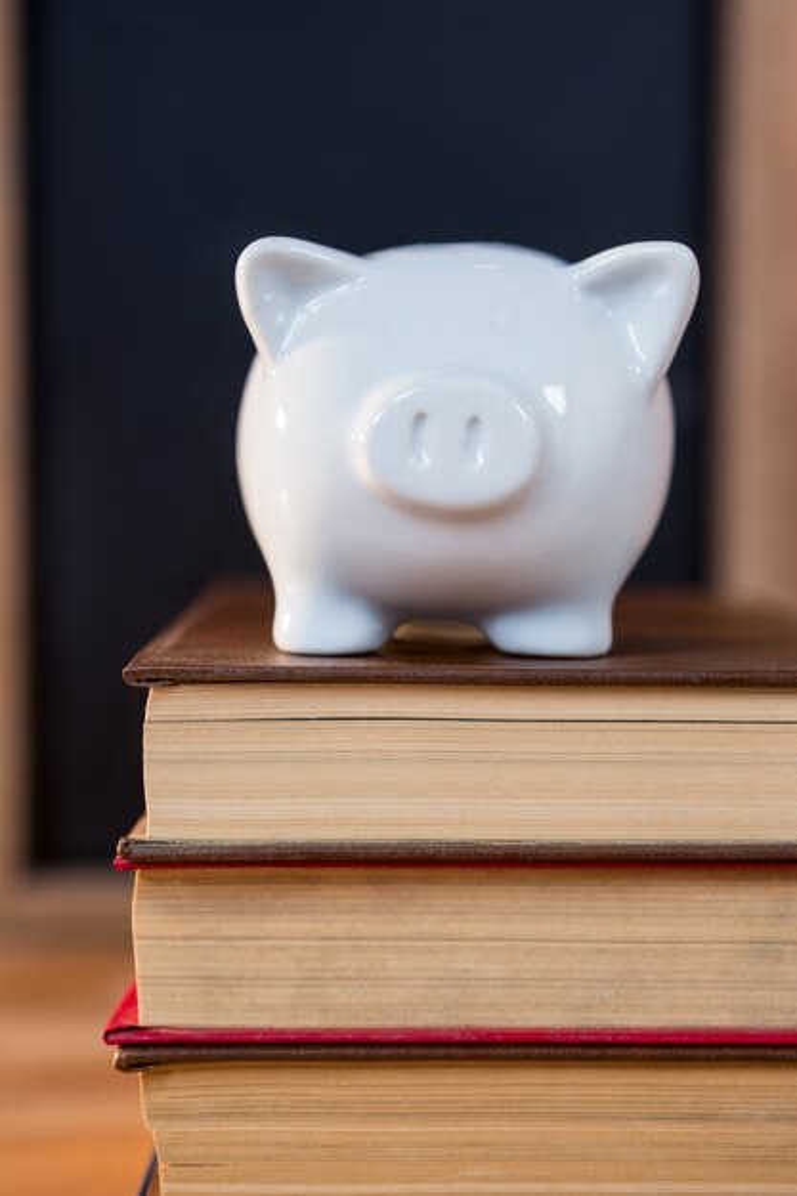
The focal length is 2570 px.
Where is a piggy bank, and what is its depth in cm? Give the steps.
Location: (455, 436)
Opposite edges: (245, 497), (666, 371)
Size in pixels = √((666 - 245)² + (497 - 371)²) = 439 px
True size ≈ 7.6 cm
Distance = focal length × true size / size in pixels = 2570 × 7.6 / 439 = 44.5 cm
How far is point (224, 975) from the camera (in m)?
0.436
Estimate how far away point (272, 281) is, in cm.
45.1
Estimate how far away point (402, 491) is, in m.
0.434
